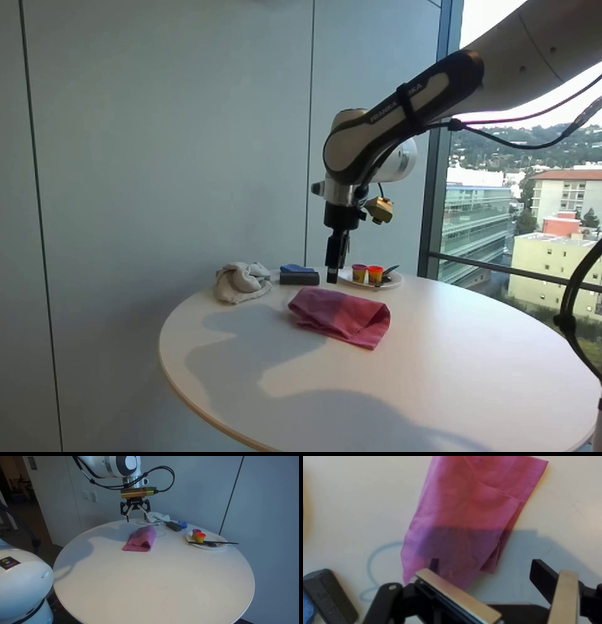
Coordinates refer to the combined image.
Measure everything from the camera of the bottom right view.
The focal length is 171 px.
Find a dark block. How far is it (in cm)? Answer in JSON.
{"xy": [331, 596], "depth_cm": 32.0}
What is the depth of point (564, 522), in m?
0.250
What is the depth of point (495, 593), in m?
0.313
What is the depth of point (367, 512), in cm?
27.8
